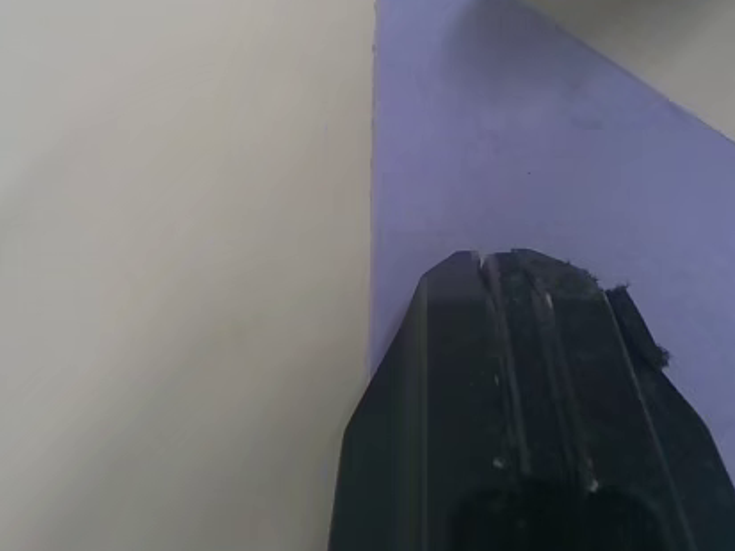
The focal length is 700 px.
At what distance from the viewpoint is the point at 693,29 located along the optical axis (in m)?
0.11

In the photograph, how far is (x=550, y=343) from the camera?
6.5 cm

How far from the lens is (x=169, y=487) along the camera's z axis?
3.76 inches

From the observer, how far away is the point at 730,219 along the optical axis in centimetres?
10.3

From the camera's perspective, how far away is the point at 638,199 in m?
0.10

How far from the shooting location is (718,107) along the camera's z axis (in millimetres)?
104

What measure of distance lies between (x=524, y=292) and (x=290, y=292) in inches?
1.60

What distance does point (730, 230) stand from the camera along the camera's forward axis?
102 millimetres

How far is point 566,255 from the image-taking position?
97 mm

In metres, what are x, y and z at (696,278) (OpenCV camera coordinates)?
(0.048, 0.001, 0.099)

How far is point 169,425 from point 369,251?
0.04 m

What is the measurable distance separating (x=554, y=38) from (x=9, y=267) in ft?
0.31

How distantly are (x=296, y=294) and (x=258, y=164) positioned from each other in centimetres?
2.3

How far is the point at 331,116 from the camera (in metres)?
0.11

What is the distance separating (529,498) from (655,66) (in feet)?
0.26

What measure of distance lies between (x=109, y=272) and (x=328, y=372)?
0.04m

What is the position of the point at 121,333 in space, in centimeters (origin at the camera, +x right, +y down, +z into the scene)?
(-3.5, 0.8, 10.5)

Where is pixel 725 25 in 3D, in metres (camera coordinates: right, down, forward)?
(0.060, -0.042, 0.109)
